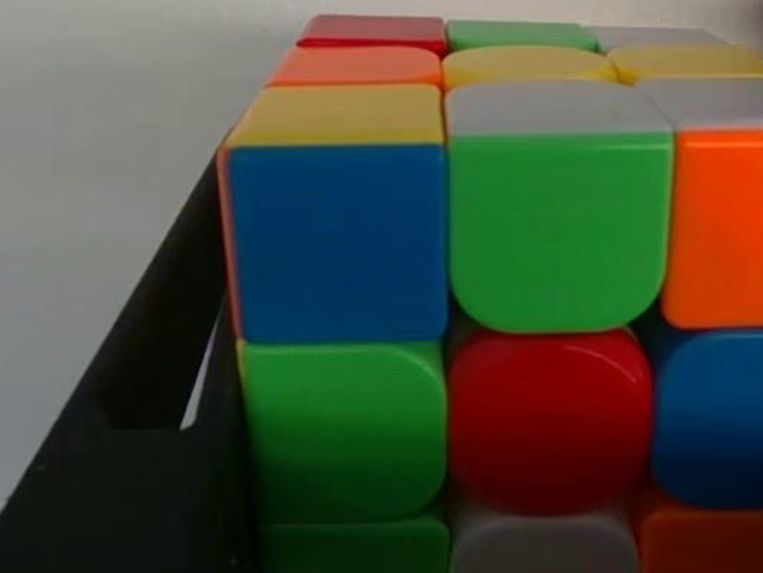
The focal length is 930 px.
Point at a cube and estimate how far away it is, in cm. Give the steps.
Pixel: (561, 143)
Endpoints: (451, 209), (669, 204)
Apparent span = sqrt((669 - 451)**2 + (209 - 204)**2) = 218 px
Real span ~ 1.9 cm
Distance = focal length * real span / apparent span = 930 * 1.9 / 218 = 8.1 cm
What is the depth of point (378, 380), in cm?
8.5
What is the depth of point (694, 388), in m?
0.087
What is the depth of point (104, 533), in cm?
6.9
